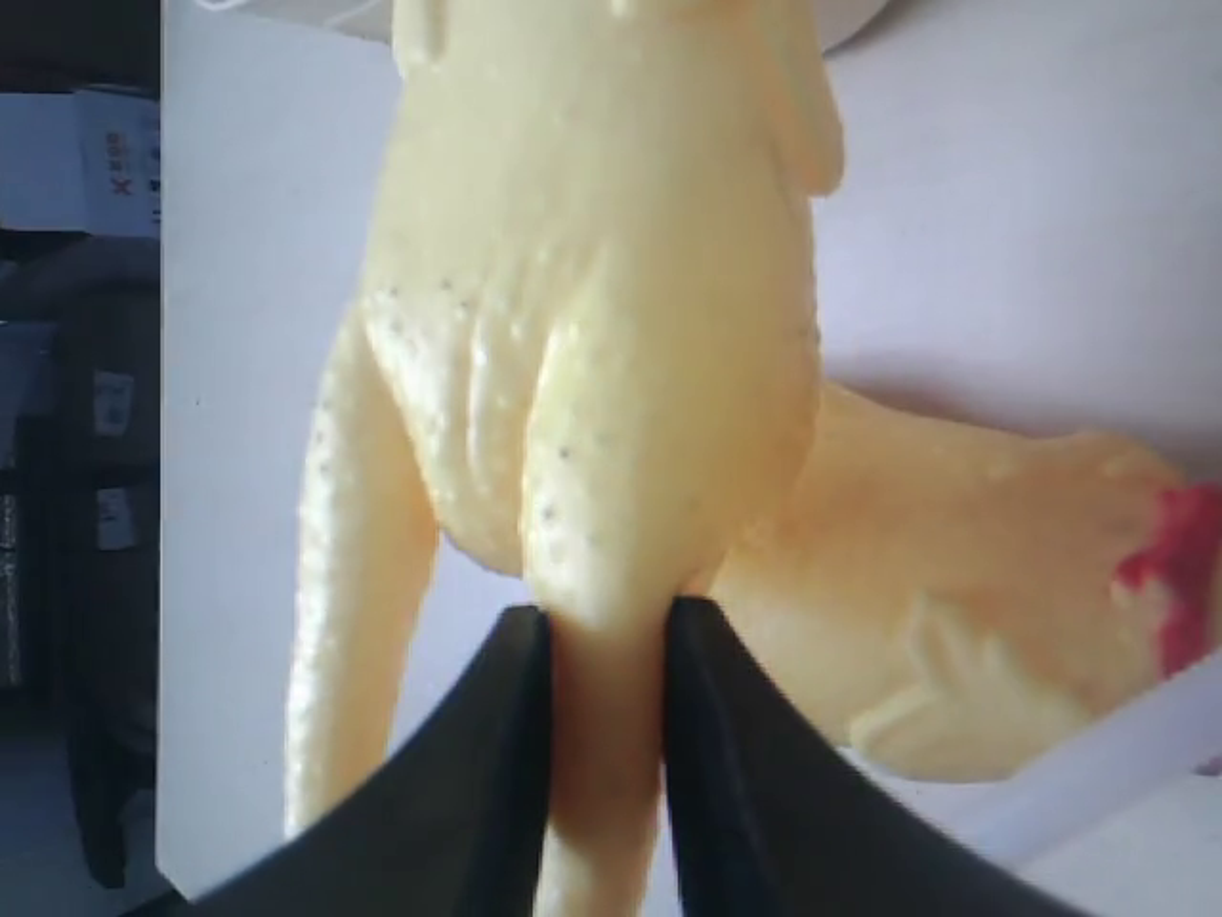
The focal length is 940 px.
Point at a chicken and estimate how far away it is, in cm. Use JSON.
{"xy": [569, 386], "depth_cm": 12.1}
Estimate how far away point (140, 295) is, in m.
1.719
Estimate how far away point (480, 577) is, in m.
0.422
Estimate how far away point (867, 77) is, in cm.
27.2
